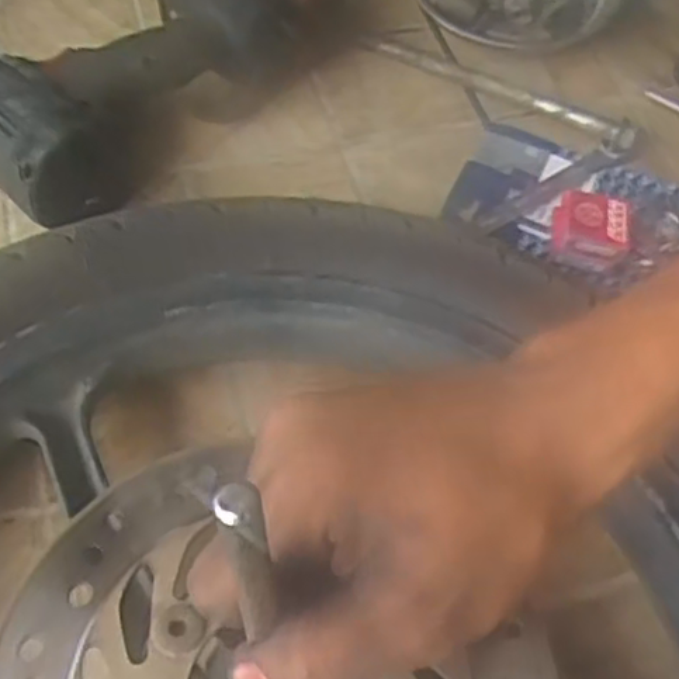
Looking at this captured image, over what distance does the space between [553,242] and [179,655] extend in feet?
1.091

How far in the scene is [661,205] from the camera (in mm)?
556

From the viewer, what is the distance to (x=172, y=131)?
1.766 ft

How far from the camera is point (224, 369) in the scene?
1.458 feet

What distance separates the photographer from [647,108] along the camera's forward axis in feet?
1.964

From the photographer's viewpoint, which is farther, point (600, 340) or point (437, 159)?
point (437, 159)

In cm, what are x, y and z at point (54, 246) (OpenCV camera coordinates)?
(-12.8, -4.2, 40.4)

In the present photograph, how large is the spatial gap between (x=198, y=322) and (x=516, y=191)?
0.237 m

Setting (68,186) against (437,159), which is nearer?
(68,186)

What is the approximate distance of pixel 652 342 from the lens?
0.874 feet

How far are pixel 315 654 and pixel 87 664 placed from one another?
0.108 m

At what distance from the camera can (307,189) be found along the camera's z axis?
548 mm

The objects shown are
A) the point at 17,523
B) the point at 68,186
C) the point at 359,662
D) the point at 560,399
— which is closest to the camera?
the point at 359,662

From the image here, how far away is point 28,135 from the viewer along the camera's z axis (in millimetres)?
460

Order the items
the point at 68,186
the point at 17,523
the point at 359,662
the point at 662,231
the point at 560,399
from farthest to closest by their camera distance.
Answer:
the point at 662,231, the point at 68,186, the point at 17,523, the point at 560,399, the point at 359,662

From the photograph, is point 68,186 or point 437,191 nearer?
point 68,186

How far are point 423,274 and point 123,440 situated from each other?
0.545 ft

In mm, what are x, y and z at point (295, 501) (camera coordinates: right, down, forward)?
(-11, 43, 238)

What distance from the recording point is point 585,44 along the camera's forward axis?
619 mm

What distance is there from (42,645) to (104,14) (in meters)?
0.456

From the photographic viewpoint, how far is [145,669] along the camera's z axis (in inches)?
11.75

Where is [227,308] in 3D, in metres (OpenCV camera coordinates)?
(-0.052, -0.014, 0.414)

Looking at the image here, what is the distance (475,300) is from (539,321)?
0.031 m
